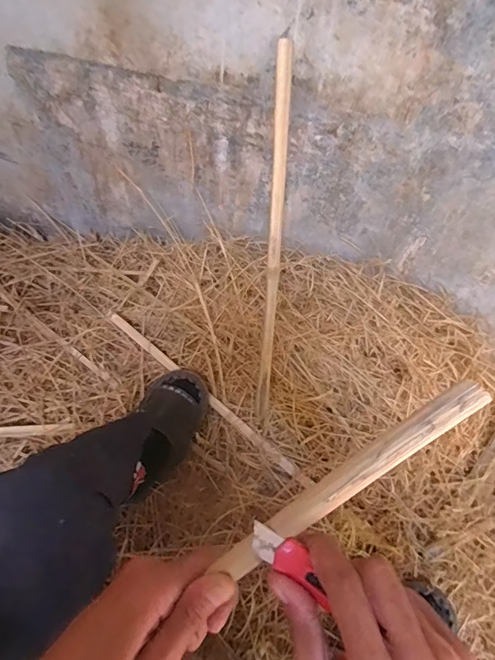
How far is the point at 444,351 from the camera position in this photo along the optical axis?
2.815ft

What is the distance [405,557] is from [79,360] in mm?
775

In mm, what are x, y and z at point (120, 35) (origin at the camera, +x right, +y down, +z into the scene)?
(-206, -478, 697)

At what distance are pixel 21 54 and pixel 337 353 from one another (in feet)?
2.691

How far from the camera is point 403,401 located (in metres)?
0.857

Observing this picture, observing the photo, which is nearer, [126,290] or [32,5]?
[32,5]

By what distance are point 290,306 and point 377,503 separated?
0.427 m

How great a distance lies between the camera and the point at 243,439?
889mm

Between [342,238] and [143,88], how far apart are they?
474mm

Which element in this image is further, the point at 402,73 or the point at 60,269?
the point at 60,269

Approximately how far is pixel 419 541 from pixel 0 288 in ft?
3.499

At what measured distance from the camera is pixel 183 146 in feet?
2.745

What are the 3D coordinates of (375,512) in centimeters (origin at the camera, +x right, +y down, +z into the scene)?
(24.5, 35.1, 82.6)

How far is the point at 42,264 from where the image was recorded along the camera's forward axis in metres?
1.051

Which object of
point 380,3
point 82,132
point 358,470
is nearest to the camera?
point 358,470

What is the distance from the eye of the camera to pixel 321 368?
897mm

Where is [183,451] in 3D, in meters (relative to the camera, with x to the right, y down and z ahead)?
(-0.131, 0.248, 0.878)

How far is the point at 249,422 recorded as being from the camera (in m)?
0.895

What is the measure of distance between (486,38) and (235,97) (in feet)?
1.222

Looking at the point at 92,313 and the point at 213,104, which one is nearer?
the point at 213,104

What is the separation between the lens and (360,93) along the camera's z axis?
0.662 metres

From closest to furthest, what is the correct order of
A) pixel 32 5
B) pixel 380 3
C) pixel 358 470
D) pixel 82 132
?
pixel 358 470
pixel 380 3
pixel 32 5
pixel 82 132

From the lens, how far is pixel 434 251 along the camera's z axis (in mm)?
852
